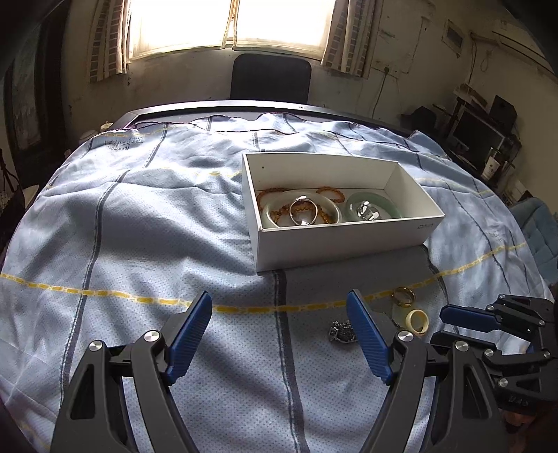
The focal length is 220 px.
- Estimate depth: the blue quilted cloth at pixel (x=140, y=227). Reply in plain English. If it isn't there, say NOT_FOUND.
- The depth of the blue quilted cloth at pixel (x=140, y=227) is 15.0 centimetres.
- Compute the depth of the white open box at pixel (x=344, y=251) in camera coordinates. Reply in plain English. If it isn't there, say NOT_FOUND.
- Seen from the camera, the white open box at pixel (x=344, y=251) lies at a depth of 16.1 centimetres.
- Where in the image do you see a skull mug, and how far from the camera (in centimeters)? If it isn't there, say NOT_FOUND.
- NOT_FOUND
